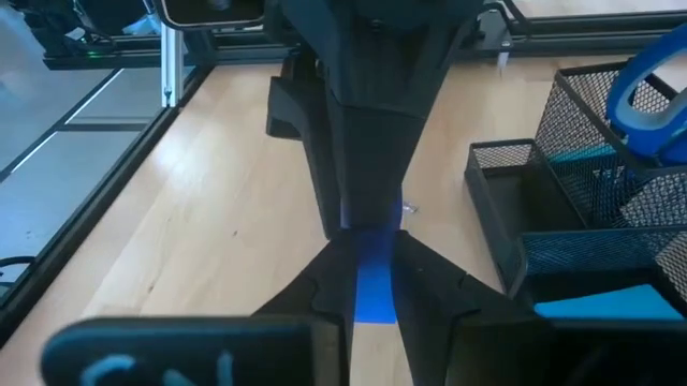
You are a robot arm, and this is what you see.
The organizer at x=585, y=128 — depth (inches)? 8.6 inches
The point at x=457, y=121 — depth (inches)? 14.7 inches
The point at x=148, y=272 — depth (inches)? 11.3 inches
